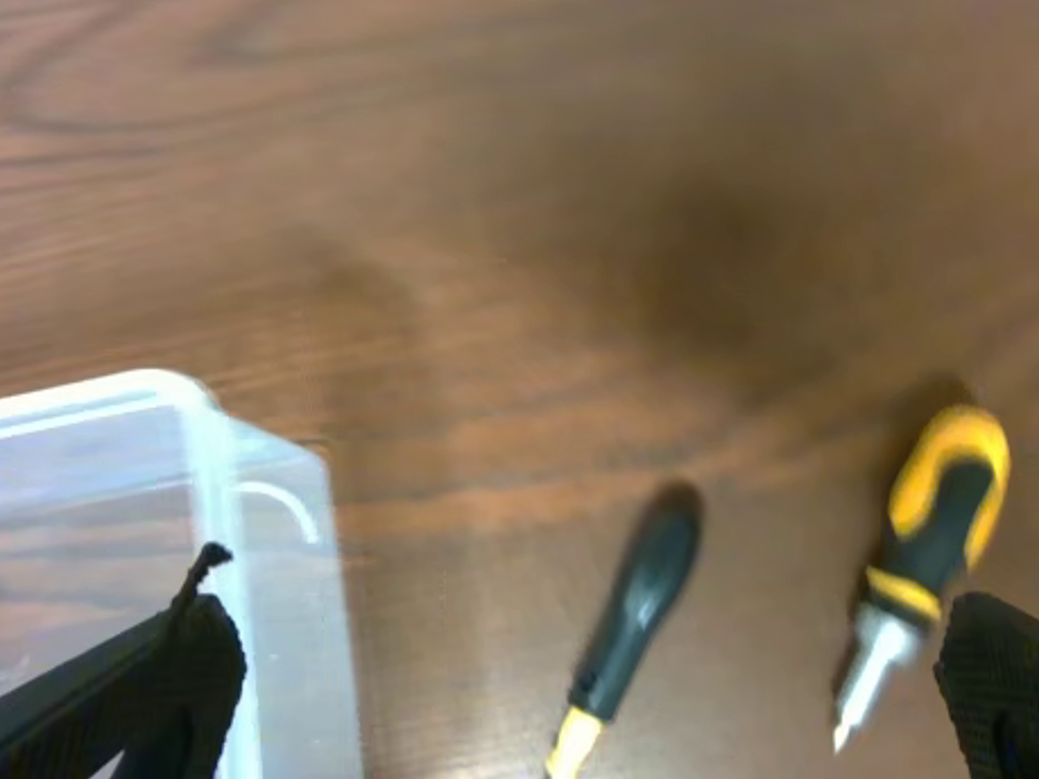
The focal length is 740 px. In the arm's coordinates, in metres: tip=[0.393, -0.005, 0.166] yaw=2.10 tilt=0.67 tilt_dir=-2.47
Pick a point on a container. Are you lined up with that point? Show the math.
Container: at (55, 492)
Going straight down, the gripper lands at: (639, 598)
Error right in the picture ≈ -0.232 m
Error up in the picture ≈ 0.036 m
Picture right, in the arm's axes = (cos(yaw), sin(yaw)) = (cos(2.10), sin(2.10)) = (-0.505, 0.863)
Picture up, in the arm's axes = (-sin(yaw), cos(yaw)) = (-0.863, -0.505)
Move = error right × picture right + error up × picture up = -0.232 × (-0.505, 0.863) + 0.036 × (-0.863, -0.505) = (0.086, -0.218) m
Target = tip + move = (0.393, -0.005) + (0.086, -0.218) = (0.479, -0.223) m
Distance to move = √(0.086² + (-0.218)²) = 0.234 m
Lined up (within 0.02 m)? 0.234 ≥ 0.02, so no
